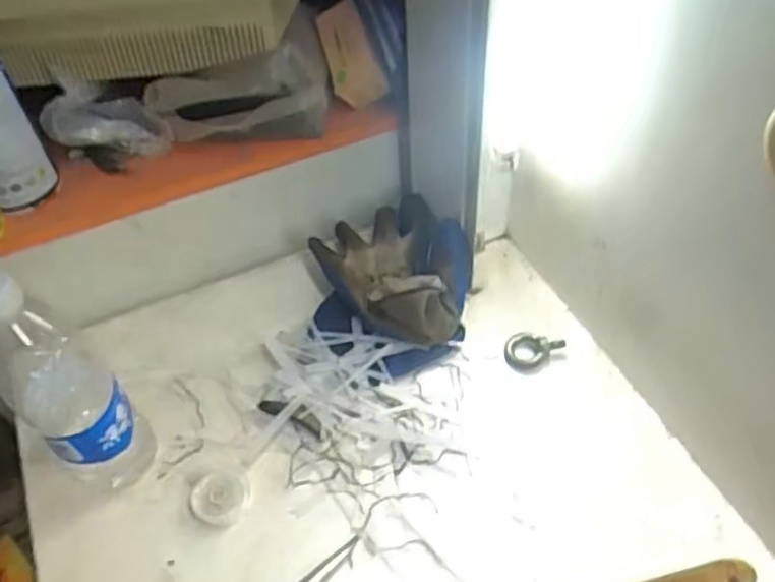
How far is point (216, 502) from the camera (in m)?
0.534
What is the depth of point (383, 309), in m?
0.593
